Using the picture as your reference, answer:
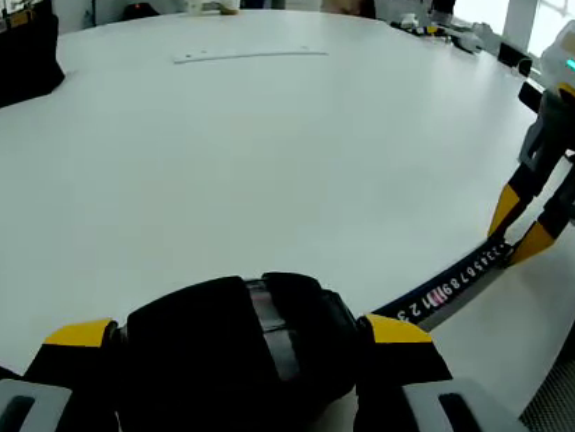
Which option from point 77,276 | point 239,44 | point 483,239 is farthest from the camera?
point 239,44

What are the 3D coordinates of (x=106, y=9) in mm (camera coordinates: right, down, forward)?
(-648, -756, 735)

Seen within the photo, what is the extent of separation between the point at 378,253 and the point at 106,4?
1190 millimetres

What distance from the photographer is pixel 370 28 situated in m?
0.869

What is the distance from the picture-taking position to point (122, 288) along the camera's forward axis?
6.00 inches

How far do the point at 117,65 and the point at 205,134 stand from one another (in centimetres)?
30.7

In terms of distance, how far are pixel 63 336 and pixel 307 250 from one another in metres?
0.151

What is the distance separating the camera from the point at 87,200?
19.3cm

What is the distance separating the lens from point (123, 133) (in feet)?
0.853

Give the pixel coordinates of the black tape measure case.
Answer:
[226, 369]

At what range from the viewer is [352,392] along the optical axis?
0.132m

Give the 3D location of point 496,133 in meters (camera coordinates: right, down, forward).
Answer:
(0.356, -0.122, 0.390)

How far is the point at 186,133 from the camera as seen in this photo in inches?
10.66

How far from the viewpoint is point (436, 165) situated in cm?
28.7

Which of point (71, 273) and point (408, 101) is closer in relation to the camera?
point (71, 273)

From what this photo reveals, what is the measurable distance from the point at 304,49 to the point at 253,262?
1.649ft

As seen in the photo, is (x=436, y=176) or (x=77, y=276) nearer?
(x=77, y=276)

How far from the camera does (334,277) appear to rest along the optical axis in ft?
0.599
